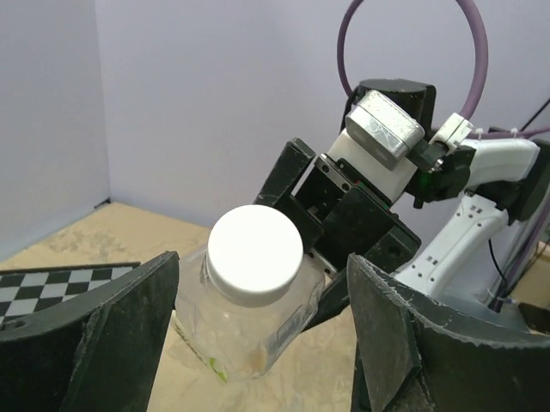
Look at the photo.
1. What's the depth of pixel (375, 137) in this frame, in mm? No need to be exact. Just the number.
197
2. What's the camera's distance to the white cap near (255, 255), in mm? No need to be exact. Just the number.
132
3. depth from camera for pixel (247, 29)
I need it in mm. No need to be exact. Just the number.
694
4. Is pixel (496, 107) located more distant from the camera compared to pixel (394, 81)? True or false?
true
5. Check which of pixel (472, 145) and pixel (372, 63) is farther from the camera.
pixel (372, 63)
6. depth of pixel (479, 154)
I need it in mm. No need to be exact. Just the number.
381
